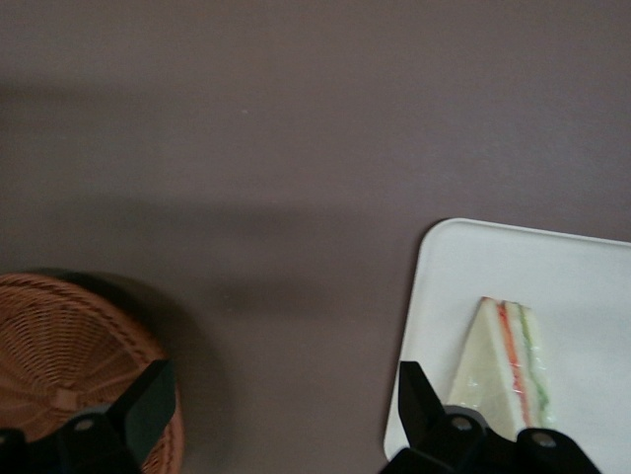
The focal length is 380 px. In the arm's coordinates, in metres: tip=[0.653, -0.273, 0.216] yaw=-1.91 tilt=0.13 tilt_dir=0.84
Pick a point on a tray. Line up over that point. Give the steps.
Tray: pixel (552, 267)
Going straight down, the gripper lands at: (330, 269)
Error right in the picture ≈ 0.207 m
Error up in the picture ≈ 0.003 m
Picture right, in the arm's axes = (cos(yaw), sin(yaw)) = (cos(-1.91), sin(-1.91)) = (-0.333, -0.943)
Picture up, in the arm's axes = (-sin(yaw), cos(yaw)) = (0.943, -0.333)
Move = error right × picture right + error up × picture up = 0.207 × (-0.333, -0.943) + 0.003 × (0.943, -0.333) = (-0.066, -0.196) m
Goal = tip + move = (0.653, -0.273) + (-0.066, -0.196) = (0.587, -0.469) m
Length of the move = √((-0.066)² + (-0.196)²) = 0.207 m
Lined up to begin with (within 0.02 m)? 0.207 ≥ 0.02, so no
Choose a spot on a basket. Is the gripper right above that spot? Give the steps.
Basket: pixel (70, 355)
Going straight down, the gripper lands at: (330, 269)
Error right in the picture ≈ -0.274 m
Error up in the picture ≈ -0.091 m
Picture right, in the arm's axes = (cos(yaw), sin(yaw)) = (cos(-1.91), sin(-1.91)) = (-0.333, -0.943)
Picture up, in the arm's axes = (-sin(yaw), cos(yaw)) = (0.943, -0.333)
Move = error right × picture right + error up × picture up = -0.274 × (-0.333, -0.943) + (-0.091) × (0.943, -0.333) = (0.005, 0.289) m
Goal = tip + move = (0.653, -0.273) + (0.005, 0.289) = (0.658, 0.016) m
Length of the move = √(0.005² + 0.289²) = 0.289 m
Lined up (within 0.02 m)? 0.289 ≥ 0.02, so no
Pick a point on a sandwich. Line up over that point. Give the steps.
Sandwich: pixel (507, 359)
Going straight down, the gripper lands at: (330, 269)
Error right in the picture ≈ 0.163 m
Error up in the picture ≈ -0.080 m
Picture right, in the arm's axes = (cos(yaw), sin(yaw)) = (cos(-1.91), sin(-1.91)) = (-0.333, -0.943)
Picture up, in the arm's axes = (-sin(yaw), cos(yaw)) = (0.943, -0.333)
Move = error right × picture right + error up × picture up = 0.163 × (-0.333, -0.943) + (-0.080) × (0.943, -0.333) = (-0.130, -0.127) m
Goal = tip + move = (0.653, -0.273) + (-0.130, -0.127) = (0.523, -0.400) m
Length of the move = √((-0.130)² + (-0.127)²) = 0.182 m
Lined up to begin with (within 0.02 m)? 0.182 ≥ 0.02, so no
